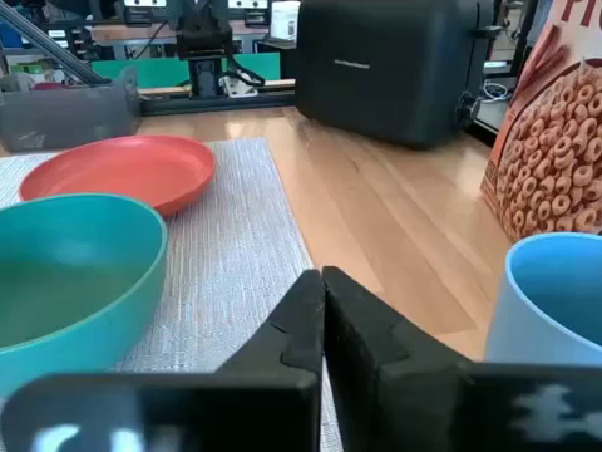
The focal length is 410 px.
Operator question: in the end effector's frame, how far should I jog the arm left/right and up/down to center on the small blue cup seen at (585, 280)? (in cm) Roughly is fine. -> Move 14 centimeters right and 4 centimeters down.
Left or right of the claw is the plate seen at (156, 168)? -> The answer is left.
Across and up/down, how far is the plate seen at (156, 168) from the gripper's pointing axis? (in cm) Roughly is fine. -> Shift 15 centimeters left and 5 centimeters down.
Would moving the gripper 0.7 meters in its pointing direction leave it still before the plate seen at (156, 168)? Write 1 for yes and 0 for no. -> 0
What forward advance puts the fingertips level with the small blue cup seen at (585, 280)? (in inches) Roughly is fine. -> About 3 inches, forward only.
